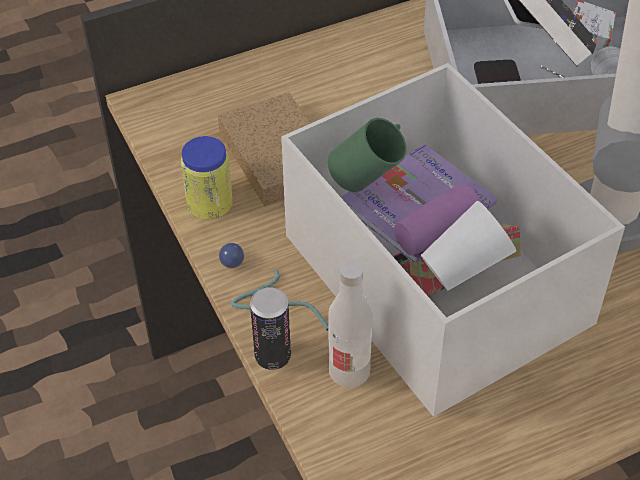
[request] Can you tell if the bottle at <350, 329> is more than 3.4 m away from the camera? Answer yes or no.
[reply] No.
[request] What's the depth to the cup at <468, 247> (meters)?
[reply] Approx. 1.51 m.
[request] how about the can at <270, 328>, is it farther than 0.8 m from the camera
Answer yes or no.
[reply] Yes.
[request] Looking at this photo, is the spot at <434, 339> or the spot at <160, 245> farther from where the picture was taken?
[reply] The spot at <160, 245>.
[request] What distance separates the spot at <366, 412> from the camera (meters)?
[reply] Approx. 1.60 m.
